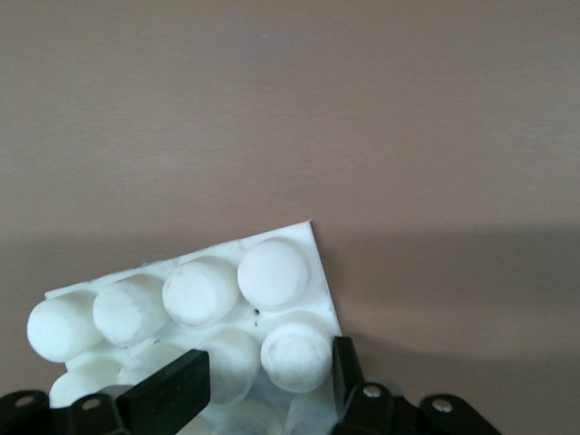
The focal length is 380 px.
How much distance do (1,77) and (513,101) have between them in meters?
0.226

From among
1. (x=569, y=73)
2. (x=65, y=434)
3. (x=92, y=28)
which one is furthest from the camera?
(x=92, y=28)

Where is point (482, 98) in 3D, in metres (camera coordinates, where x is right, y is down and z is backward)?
(0.074, -0.046, -0.145)

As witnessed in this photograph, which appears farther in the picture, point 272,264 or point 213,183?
point 213,183

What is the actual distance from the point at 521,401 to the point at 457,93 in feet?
0.408

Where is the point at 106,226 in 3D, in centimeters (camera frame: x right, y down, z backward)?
(-8.4, 0.4, -17.6)

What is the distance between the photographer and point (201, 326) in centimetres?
15.0

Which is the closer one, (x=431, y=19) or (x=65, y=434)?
(x=65, y=434)

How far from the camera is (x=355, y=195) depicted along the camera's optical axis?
15.5 centimetres

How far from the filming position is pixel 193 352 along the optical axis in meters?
0.143

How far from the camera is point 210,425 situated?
0.526 feet

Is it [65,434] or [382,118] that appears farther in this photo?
[382,118]

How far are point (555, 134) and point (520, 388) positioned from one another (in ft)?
0.328

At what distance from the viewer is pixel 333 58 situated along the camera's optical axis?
6.04 inches

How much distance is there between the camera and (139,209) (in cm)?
17.3

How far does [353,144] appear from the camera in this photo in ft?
0.506

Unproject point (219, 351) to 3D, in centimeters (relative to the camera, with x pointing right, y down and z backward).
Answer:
(-2.8, 5.3, -15.0)

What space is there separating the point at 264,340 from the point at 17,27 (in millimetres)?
182

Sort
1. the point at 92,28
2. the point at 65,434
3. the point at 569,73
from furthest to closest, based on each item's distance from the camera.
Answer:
the point at 92,28
the point at 569,73
the point at 65,434

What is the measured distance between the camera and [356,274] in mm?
157

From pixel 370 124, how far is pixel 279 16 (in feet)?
0.192

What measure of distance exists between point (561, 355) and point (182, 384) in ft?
0.469

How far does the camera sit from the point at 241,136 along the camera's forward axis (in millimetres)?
162
